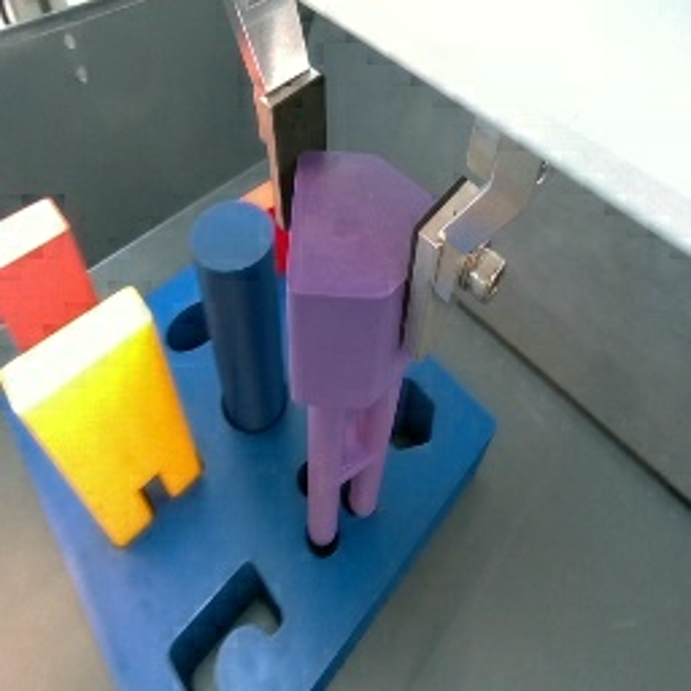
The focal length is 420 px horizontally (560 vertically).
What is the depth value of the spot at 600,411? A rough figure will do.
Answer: 326 millimeters.
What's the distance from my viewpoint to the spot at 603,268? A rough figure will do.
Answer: 326 millimeters.
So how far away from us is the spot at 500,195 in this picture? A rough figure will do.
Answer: 93 millimeters.
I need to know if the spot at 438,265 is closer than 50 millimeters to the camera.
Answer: No.
